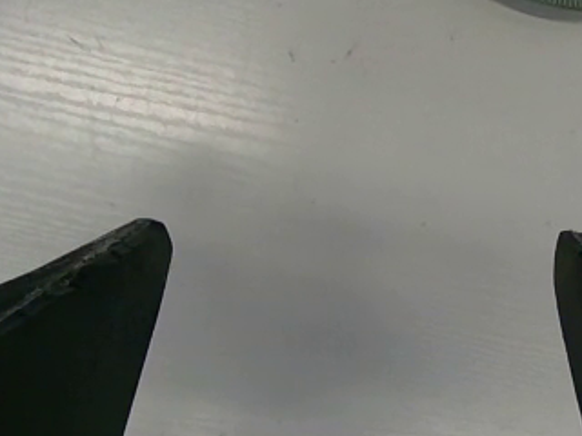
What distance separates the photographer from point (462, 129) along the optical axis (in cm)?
33.1

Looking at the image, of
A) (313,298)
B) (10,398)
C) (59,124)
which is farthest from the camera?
(313,298)

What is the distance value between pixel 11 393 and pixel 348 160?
0.787ft

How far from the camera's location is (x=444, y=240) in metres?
0.334

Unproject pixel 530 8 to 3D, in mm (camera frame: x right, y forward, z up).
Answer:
(116, 330, 102)

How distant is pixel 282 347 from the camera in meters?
0.329

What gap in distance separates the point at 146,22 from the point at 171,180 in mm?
68

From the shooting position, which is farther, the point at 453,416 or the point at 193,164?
the point at 453,416

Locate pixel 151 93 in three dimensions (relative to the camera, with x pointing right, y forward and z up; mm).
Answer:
(-58, 312, 53)

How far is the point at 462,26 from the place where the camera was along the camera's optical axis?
32.6 centimetres

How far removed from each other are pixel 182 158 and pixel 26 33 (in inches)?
3.18

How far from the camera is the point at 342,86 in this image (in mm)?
322

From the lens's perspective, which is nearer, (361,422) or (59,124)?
(59,124)

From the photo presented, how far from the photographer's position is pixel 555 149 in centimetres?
33.8

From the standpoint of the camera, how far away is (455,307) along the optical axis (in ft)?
1.109

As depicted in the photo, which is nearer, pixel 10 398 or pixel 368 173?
pixel 10 398

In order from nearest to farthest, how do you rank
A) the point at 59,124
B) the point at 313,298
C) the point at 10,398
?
the point at 10,398 < the point at 59,124 < the point at 313,298

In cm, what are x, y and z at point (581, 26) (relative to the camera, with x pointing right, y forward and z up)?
(14.4, 33.4, 9.5)

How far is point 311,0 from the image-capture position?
1.038 feet

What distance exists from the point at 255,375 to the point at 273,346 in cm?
1.5

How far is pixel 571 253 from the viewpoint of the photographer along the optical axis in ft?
0.427

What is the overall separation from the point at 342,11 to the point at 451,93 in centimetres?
6.4

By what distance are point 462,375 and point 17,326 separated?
0.908 ft
